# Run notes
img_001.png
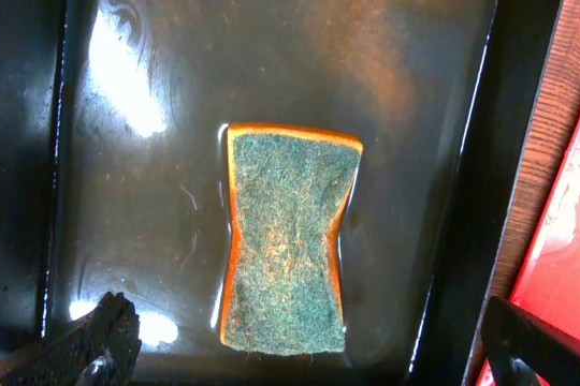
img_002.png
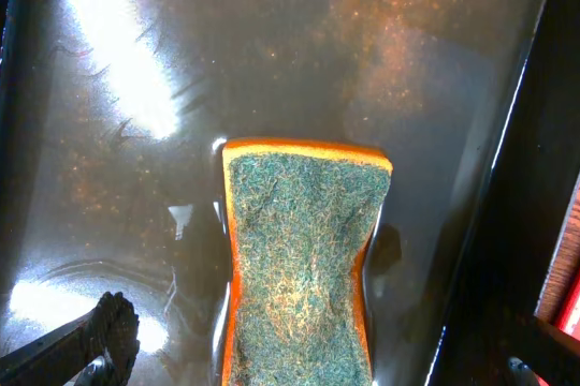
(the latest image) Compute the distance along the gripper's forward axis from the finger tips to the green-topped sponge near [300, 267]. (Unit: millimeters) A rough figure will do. roughly 22 mm
